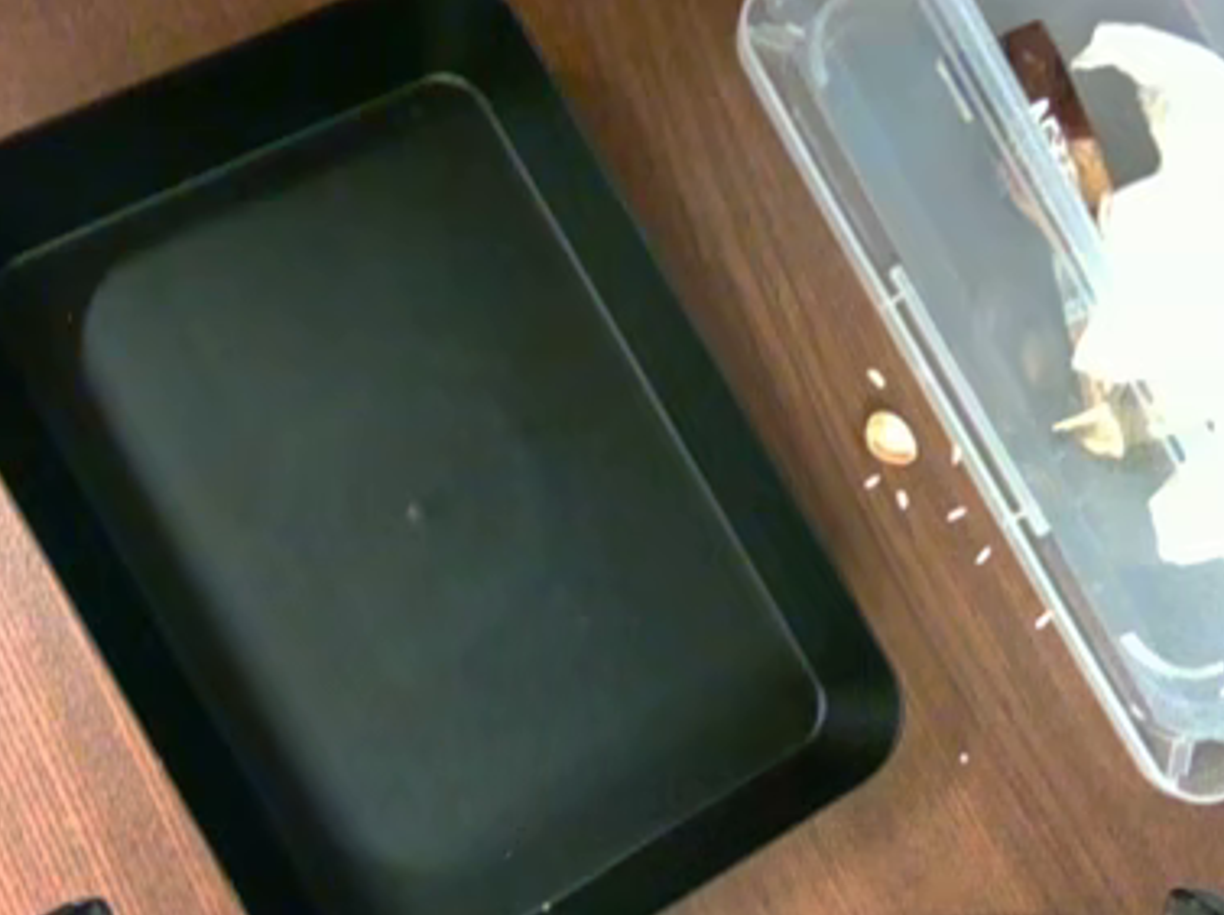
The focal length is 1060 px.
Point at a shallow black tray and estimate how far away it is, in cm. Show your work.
Location: (469, 611)
Endpoints: (103, 656), (686, 327)
Size in the image = sqrt((686 - 103)**2 + (656 - 327)**2) = 669 px
Physical size ~ 19.5 cm
Depth = focal length * physical size / size in the image = 1060 * 19.5 / 669 = 30.9 cm
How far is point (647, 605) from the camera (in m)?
0.34
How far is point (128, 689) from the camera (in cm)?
28.4
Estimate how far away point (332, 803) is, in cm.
31.5
